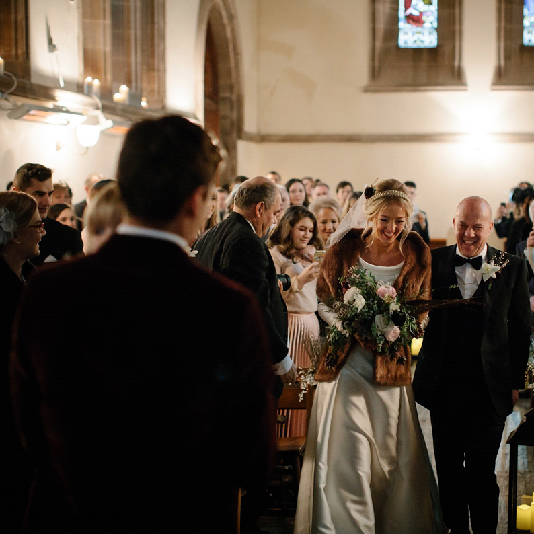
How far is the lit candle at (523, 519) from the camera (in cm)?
382.4
